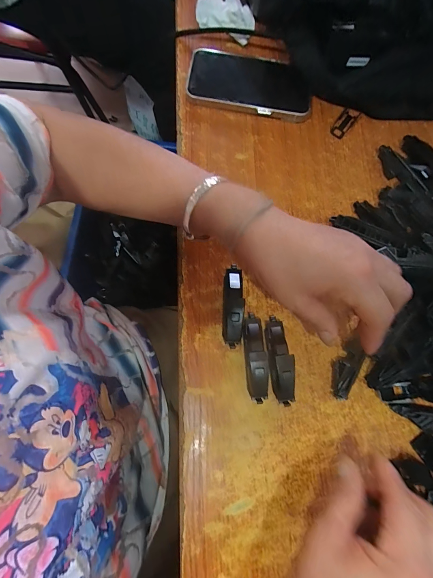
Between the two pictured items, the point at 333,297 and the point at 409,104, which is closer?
the point at 333,297

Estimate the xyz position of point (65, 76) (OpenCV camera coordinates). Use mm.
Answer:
(-399, -563, 752)

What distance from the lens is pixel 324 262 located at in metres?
0.199

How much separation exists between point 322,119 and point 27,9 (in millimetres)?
603

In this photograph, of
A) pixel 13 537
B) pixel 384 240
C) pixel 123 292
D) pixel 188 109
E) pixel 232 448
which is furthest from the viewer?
pixel 123 292

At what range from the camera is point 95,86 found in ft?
2.476

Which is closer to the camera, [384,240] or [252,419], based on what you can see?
[252,419]

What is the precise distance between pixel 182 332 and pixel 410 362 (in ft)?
0.708

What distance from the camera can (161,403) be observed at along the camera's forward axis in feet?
1.297

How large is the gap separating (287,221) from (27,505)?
255mm

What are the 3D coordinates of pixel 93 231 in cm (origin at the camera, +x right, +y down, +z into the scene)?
(-28.0, -13.2, 64.9)

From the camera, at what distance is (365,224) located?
300 mm

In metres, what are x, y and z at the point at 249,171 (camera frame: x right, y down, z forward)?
(0.038, -0.136, 0.328)

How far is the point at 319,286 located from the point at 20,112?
26.4 cm

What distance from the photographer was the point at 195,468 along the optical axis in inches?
10.05

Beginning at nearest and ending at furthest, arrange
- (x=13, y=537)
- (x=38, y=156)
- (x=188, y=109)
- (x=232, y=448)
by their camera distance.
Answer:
(x=13, y=537)
(x=38, y=156)
(x=232, y=448)
(x=188, y=109)

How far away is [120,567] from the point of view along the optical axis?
0.252 metres

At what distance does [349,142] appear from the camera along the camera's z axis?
0.349 metres

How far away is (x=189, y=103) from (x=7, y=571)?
42.3 centimetres

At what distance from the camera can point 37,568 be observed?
15.9cm

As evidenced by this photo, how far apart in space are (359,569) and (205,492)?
0.126 metres

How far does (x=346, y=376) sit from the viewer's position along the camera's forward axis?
268mm

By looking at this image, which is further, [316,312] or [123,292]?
[123,292]
